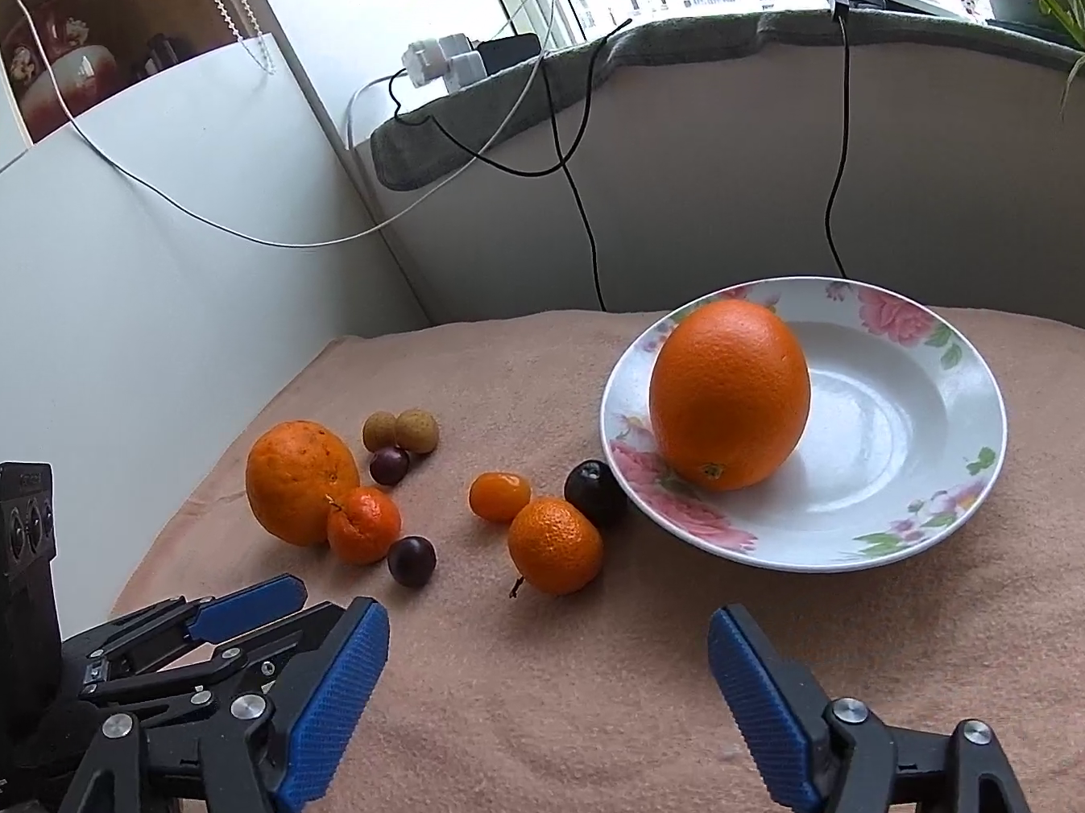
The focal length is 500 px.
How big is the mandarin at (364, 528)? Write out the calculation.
Physical size ≈ 4.1 cm
Endpoints: (364, 486), (364, 566)
Size in pixels = 566 - 486 = 80 px
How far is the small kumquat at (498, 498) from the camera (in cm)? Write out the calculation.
Physical size ≈ 2.4 cm
Endpoints: (495, 524), (502, 471)
Size in pixels = sqrt((502 - 495)^2 + (524 - 471)^2) = 53 px
Depth = focal length * physical size / size in pixels = 500 * 2.4 / 53 = 22.6 cm
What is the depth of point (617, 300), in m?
0.472
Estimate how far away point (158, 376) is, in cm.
33.3
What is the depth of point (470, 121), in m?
0.379
